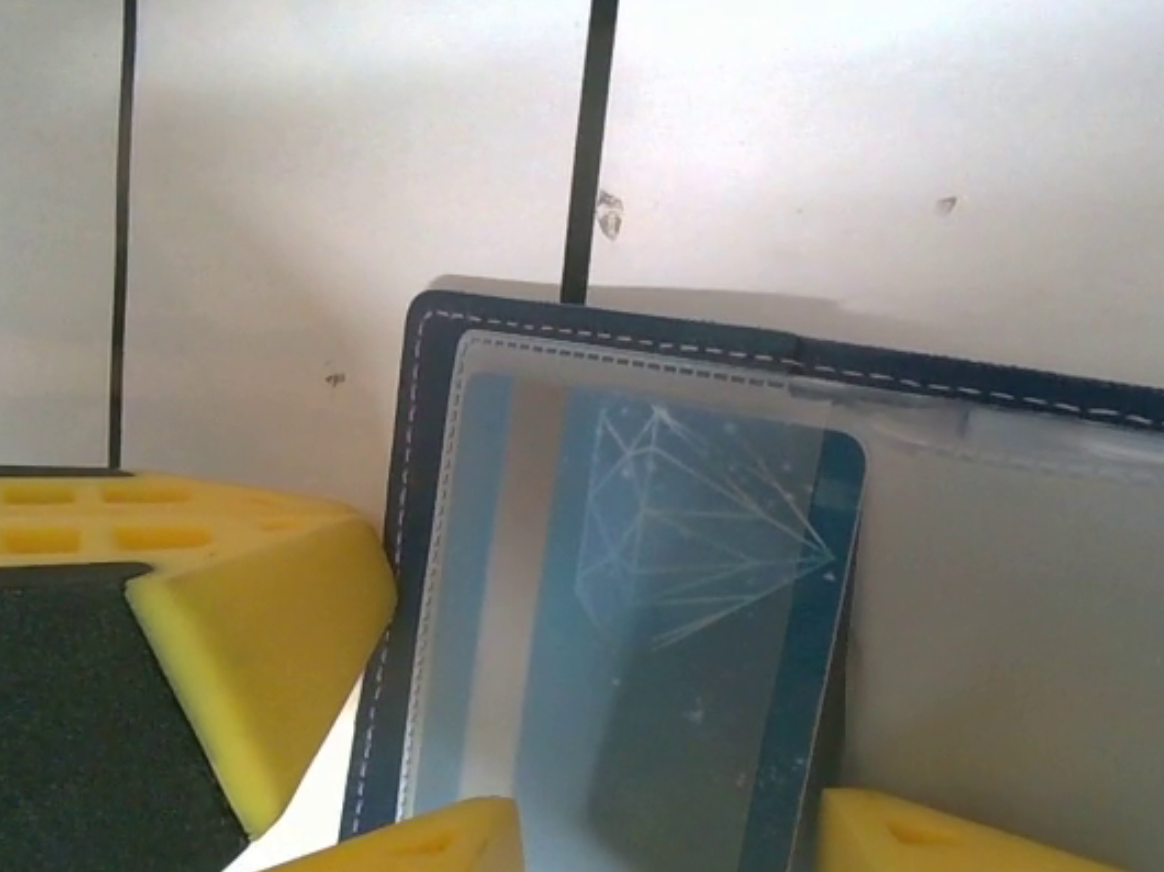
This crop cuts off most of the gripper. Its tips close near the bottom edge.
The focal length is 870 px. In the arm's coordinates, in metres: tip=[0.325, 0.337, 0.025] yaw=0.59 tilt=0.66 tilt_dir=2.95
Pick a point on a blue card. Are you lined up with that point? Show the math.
Blue card: pixel (697, 686)
Spot straight below the gripper: (695, 821)
Offset right in the image ≈ 0.001 m
Offset up in the image ≈ 0.016 m
Image right, in the arm's axes = (cos(yaw), sin(yaw)) = (cos(0.59), sin(0.59)) = (0.831, 0.556)
Image up, in the arm's axes = (-sin(yaw), cos(yaw)) = (-0.556, 0.831)
Move = offset right × image right + offset up × image up = 0.001 × (0.831, 0.556) + 0.016 × (-0.556, 0.831) = (-0.008, 0.014) m
Target = tip + move = (0.325, 0.337) + (-0.008, 0.014) = (0.317, 0.351) m
Length of the move = √((-0.008)² + 0.014²) = 0.016 m
Lined up (within 0.02 m)? 0.016 < 0.02, so yes
